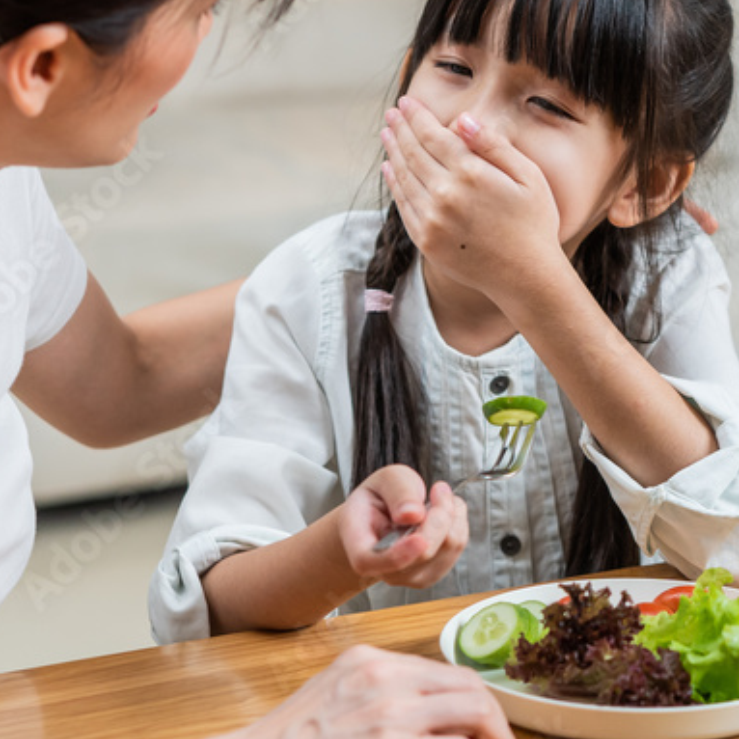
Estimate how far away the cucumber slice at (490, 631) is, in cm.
105.7
